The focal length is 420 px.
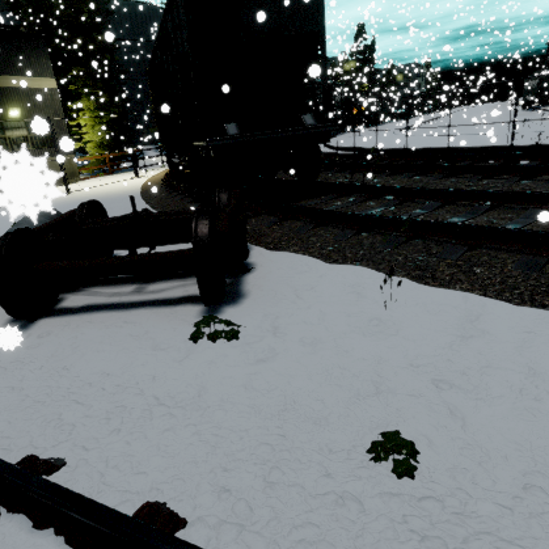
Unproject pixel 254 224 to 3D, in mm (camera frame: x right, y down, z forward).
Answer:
(-385, -872, 7602)

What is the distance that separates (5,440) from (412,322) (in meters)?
3.09

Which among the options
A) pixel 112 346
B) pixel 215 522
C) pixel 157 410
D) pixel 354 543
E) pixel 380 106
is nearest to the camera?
pixel 354 543

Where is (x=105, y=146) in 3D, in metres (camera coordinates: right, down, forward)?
(-11.38, -8.49, 27.75)

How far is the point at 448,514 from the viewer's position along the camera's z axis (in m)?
1.81

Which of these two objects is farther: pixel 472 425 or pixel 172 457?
pixel 472 425

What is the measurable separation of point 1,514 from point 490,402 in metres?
2.69

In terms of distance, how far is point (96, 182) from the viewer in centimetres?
2256

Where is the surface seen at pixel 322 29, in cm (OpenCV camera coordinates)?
(96, -505, 911)

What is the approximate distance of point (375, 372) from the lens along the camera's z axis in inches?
116

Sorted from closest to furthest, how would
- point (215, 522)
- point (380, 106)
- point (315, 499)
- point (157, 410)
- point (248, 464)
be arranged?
1. point (215, 522)
2. point (315, 499)
3. point (248, 464)
4. point (157, 410)
5. point (380, 106)

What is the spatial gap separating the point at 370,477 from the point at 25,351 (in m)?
3.27

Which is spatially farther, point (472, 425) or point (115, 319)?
point (115, 319)

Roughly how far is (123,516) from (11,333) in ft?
6.10

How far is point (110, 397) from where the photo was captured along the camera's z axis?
9.35 ft

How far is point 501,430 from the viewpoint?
2.34 meters

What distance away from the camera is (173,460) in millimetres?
2129

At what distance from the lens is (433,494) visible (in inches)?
75.5

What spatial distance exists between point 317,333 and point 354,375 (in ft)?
2.31

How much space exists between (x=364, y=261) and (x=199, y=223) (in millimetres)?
2182

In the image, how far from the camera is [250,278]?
16.7 ft

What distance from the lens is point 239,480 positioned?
1.97m

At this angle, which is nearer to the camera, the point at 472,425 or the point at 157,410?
the point at 472,425
